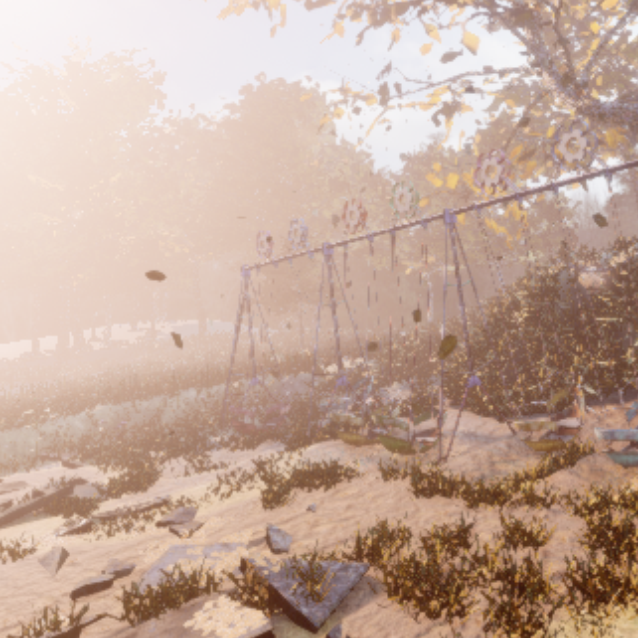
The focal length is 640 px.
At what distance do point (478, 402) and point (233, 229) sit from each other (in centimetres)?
4603

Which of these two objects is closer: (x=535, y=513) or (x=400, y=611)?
(x=400, y=611)

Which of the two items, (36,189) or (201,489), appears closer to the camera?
(201,489)

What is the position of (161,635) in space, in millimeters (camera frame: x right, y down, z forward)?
(-1864, 3913, 9678)

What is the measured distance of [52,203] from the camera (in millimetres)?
71290

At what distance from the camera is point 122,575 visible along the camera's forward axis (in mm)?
12593

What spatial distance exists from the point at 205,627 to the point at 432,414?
9543mm

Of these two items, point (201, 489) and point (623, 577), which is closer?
point (623, 577)

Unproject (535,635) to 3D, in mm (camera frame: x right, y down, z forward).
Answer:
(2408, 3326, 7332)

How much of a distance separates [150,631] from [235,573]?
189cm

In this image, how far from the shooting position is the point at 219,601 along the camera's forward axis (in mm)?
10088

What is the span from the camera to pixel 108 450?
83.5 feet

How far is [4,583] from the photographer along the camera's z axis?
535 inches

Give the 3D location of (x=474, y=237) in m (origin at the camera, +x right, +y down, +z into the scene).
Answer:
(14.61, -7.68, 57.51)

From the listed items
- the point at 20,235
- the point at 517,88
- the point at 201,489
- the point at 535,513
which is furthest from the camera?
the point at 20,235

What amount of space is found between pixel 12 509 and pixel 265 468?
5.90 metres

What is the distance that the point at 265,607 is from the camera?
9.78m

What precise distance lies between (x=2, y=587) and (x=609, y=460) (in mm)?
11828

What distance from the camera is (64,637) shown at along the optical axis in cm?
1038

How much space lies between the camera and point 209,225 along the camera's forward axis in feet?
210

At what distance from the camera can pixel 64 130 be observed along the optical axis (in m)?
71.8

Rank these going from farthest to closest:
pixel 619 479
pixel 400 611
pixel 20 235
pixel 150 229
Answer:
pixel 150 229 → pixel 20 235 → pixel 619 479 → pixel 400 611

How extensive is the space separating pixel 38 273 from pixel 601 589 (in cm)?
7305
